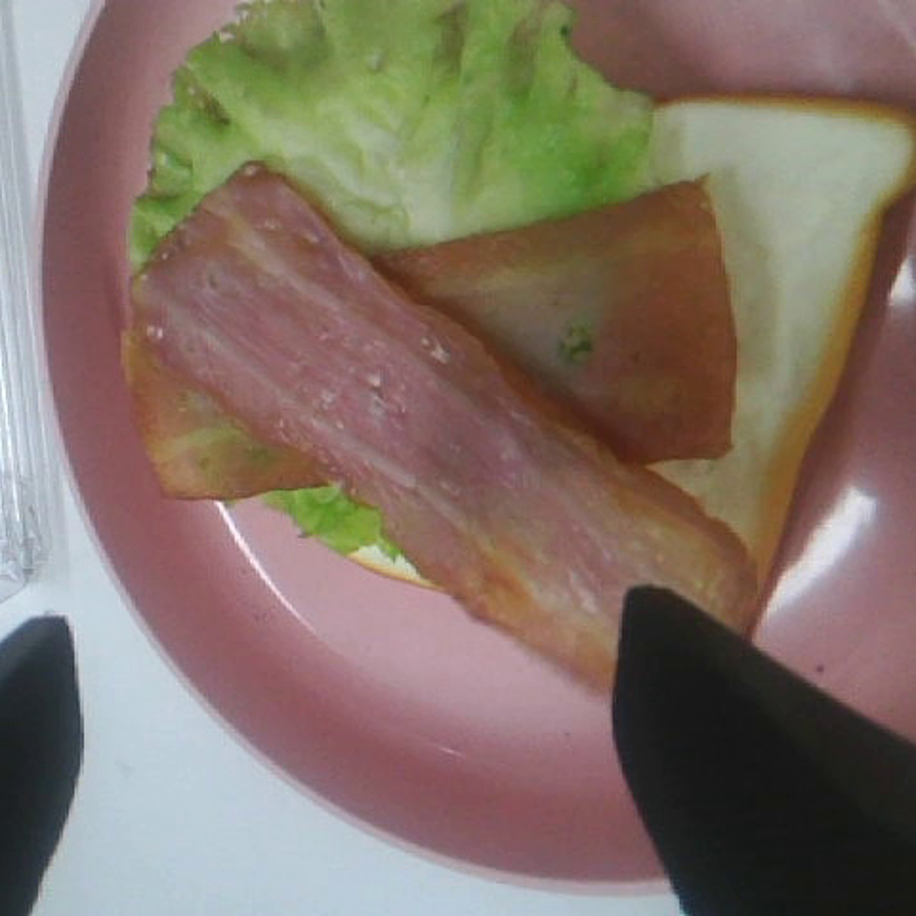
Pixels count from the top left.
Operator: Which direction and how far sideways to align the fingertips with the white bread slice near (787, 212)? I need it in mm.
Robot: Right 70mm.
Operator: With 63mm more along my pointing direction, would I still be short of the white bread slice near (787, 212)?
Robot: No.
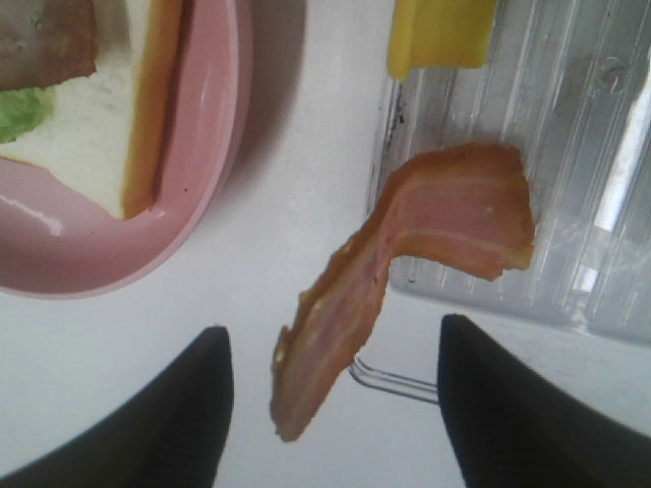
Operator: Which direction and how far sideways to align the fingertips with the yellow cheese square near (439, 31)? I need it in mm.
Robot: Right 33mm.
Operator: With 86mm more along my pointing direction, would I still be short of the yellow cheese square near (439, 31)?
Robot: No.
